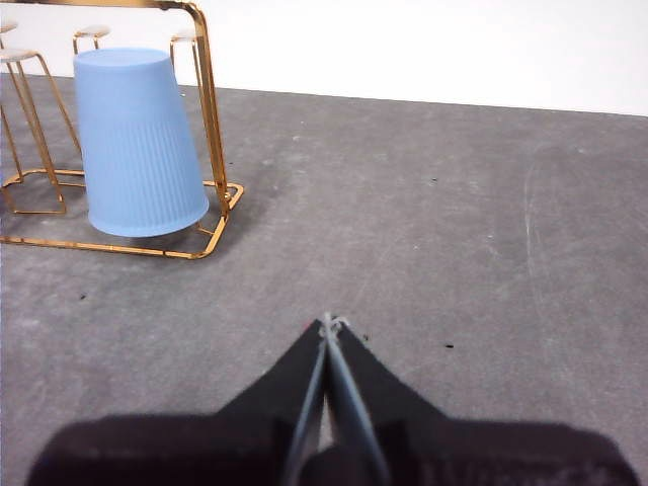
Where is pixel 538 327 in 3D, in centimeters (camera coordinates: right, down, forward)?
(13.8, 5.8, 30.7)

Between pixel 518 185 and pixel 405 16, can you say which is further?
pixel 405 16

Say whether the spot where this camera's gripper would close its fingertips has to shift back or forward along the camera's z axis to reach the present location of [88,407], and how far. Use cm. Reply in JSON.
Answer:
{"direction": "forward", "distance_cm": 12.0}

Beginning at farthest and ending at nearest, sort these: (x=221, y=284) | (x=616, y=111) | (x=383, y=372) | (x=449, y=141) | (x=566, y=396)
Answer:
(x=616, y=111) > (x=449, y=141) > (x=221, y=284) > (x=566, y=396) > (x=383, y=372)

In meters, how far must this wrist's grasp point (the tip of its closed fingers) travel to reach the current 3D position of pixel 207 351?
0.18

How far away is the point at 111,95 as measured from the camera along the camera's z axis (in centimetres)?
26.6

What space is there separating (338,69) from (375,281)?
0.48 metres

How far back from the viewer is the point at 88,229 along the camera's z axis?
0.39 meters

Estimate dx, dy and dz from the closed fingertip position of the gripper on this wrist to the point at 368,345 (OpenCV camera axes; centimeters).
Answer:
(2.2, 3.6, 16.5)

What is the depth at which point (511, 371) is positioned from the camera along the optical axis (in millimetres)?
275

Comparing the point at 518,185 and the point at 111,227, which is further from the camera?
the point at 518,185

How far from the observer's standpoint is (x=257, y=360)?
0.900 ft

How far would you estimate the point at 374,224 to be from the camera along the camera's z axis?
0.41m

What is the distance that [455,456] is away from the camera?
53mm

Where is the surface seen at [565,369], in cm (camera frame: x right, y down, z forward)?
(14.1, 7.7, 27.8)

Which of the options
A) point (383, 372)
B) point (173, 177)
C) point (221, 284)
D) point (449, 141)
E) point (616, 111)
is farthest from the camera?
point (616, 111)

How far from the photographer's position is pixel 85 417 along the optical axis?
0.24 metres

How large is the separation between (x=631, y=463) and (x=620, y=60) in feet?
2.04

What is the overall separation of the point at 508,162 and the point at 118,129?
0.42 meters

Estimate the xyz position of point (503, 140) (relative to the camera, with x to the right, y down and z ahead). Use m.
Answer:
(0.221, -0.131, 0.591)

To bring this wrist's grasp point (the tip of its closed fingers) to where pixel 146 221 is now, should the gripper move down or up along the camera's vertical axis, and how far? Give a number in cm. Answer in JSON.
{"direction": "up", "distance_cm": 4.3}

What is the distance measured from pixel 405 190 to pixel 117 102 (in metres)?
0.28

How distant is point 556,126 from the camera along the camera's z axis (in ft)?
2.11

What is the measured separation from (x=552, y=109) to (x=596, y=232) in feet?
1.21

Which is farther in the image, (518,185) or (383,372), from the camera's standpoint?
(518,185)

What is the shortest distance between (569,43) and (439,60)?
0.18m

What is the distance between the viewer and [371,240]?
388 millimetres
